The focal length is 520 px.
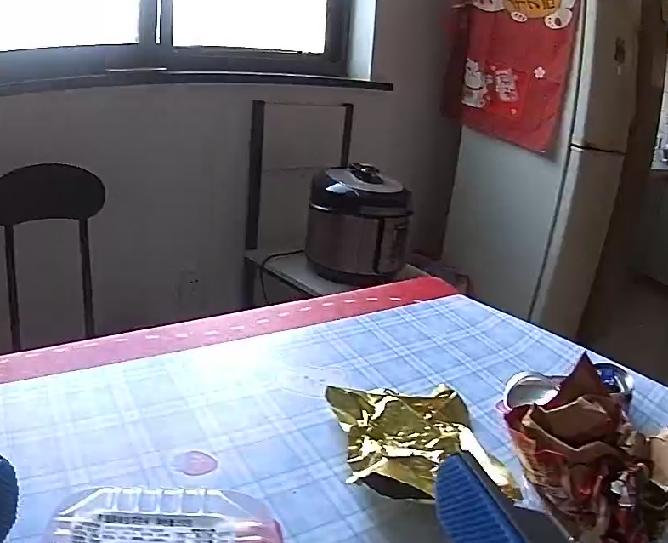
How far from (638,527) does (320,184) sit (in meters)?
1.16

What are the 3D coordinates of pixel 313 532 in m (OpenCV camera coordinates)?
(-0.008, 0.154, 0.286)

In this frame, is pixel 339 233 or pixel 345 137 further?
pixel 345 137

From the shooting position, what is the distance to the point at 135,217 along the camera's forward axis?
1.25 meters

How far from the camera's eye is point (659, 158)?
3.07 metres

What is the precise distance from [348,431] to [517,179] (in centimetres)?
150.0

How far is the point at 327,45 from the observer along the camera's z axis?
1662 mm

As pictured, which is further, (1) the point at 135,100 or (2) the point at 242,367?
(1) the point at 135,100

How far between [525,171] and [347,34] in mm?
737

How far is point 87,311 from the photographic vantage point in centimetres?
96.4

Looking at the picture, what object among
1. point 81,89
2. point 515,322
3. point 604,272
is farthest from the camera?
point 604,272

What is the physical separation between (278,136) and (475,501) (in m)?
1.44

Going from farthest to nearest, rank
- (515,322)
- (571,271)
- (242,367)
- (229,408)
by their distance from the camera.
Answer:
(571,271), (515,322), (242,367), (229,408)

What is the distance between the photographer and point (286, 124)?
4.821 ft

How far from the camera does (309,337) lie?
496 millimetres

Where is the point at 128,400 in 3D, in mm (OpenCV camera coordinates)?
(-155, 98, 371)

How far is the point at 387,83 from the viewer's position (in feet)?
5.46

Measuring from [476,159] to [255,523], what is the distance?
170.5 cm

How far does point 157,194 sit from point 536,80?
3.964 feet

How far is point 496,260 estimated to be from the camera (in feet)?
5.83

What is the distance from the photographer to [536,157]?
5.206 ft

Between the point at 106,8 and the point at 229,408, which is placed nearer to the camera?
the point at 229,408

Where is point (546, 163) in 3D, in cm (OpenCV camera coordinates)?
(69.1, -34.6, 156.1)
